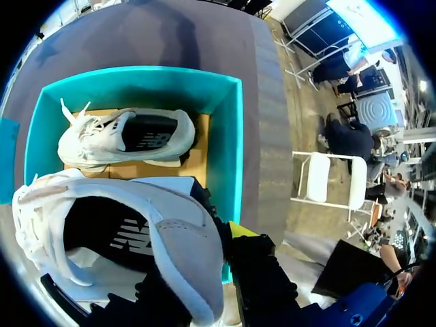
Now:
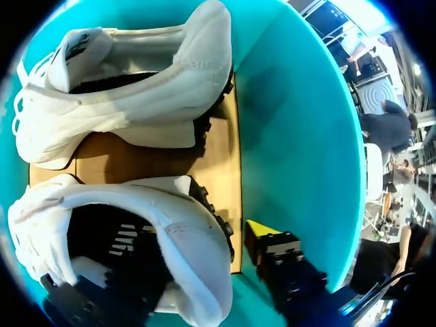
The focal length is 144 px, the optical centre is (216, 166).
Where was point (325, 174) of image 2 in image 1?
[227, 191]
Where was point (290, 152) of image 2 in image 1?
[220, 177]
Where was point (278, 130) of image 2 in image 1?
[218, 165]
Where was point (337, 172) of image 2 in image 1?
[230, 191]
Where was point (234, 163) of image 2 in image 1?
[202, 176]
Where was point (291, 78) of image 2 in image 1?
[226, 140]
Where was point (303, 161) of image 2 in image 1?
[223, 183]
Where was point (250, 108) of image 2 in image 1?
[212, 146]
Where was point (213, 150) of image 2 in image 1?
[191, 167]
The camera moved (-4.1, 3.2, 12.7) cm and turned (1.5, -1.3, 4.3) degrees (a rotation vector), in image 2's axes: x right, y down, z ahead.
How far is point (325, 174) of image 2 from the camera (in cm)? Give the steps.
Match in image 1: (227, 191)
Lens distortion: too large to triangulate
Estimated depth ≈ 6.5 cm
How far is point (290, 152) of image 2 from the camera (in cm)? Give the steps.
Match in image 1: (220, 177)
Lens distortion: too large to triangulate
Estimated depth ≈ 9.4 cm
